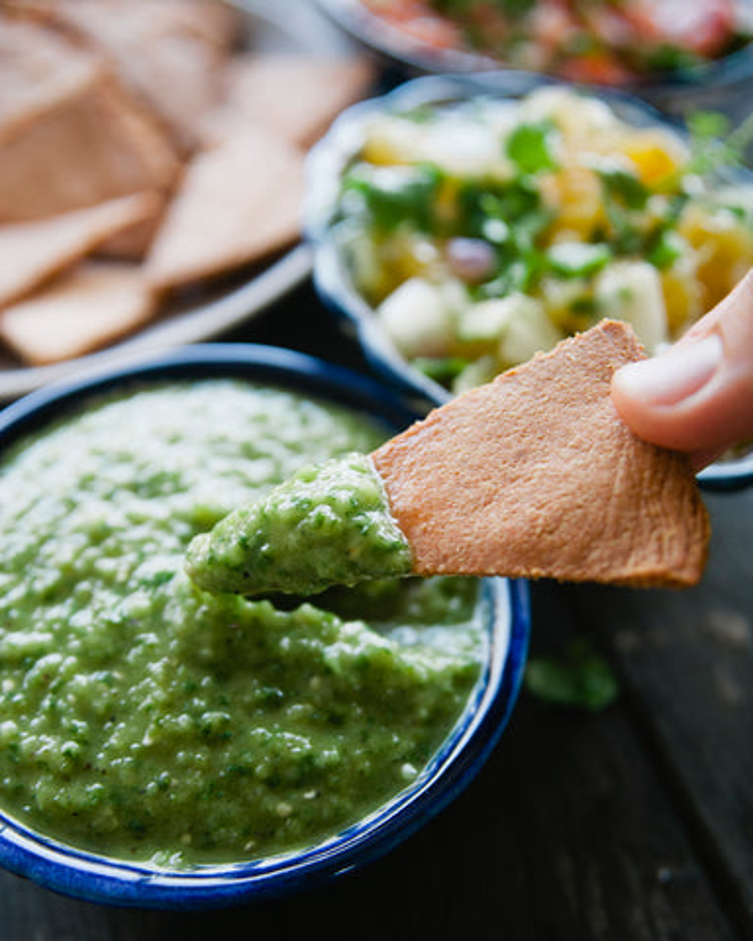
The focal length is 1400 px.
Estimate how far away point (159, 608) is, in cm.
25.1
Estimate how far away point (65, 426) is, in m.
0.290
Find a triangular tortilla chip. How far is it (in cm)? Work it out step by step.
Pixel: (546, 479)
Opposite edges: (373, 455), (699, 498)
Apparent size = √((699 - 373)² + (498 - 455)²) = 329 px
True size ≈ 5.3 cm
Depth = focal length × true size / apparent size = 1400 × 5.3 / 329 = 22.6 cm
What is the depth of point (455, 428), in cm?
23.4
